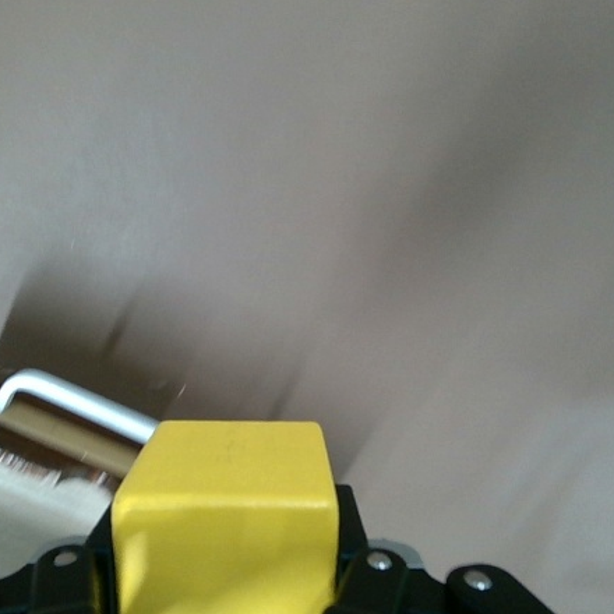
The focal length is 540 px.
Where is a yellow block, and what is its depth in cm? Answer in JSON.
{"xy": [223, 517], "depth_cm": 12.8}
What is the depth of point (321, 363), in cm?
51.4
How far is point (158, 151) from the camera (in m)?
0.459
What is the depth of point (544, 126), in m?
0.458
